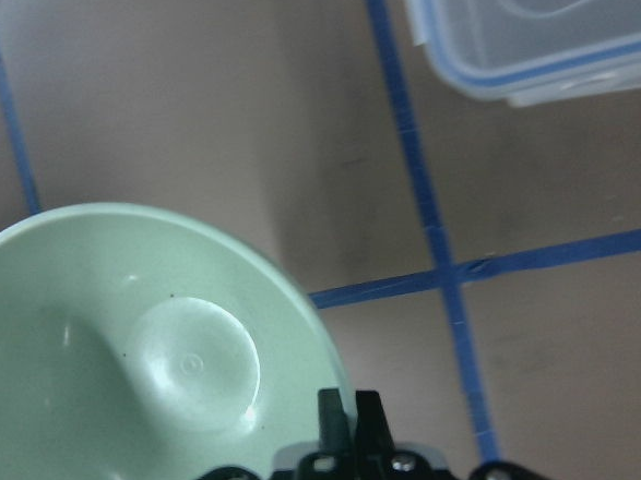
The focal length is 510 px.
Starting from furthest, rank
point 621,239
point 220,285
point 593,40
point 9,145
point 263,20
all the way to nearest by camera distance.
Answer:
point 9,145 → point 263,20 → point 621,239 → point 220,285 → point 593,40

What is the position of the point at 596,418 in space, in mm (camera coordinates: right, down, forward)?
(135, 87, 249)

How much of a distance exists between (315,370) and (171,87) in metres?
0.188

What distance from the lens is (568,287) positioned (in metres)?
0.246

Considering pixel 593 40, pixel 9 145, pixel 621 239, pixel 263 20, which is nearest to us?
pixel 593 40

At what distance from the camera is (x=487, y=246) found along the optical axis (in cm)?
25.4

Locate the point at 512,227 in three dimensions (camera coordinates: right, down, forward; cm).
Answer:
(9.4, -0.6, 25.0)

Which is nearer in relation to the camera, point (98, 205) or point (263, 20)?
point (98, 205)

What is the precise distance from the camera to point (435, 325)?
0.870 ft

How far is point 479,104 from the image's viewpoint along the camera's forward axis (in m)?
0.247

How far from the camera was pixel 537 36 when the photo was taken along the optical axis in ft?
0.556

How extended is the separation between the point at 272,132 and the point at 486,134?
111 millimetres

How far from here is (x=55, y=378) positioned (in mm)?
214

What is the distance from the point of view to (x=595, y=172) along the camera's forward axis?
0.778 ft

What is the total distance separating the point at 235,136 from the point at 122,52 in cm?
8.7

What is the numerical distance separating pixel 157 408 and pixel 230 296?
6.5cm

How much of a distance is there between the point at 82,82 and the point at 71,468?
21.7cm

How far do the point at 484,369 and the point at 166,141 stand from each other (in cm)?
21.6

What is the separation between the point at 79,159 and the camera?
0.312 m

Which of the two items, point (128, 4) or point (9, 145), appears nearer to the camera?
point (128, 4)

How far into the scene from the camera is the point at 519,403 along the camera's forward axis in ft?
0.848

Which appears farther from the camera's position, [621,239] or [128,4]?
[128,4]

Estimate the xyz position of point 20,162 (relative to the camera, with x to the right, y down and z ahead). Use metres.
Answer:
(-0.194, -0.051, 0.323)
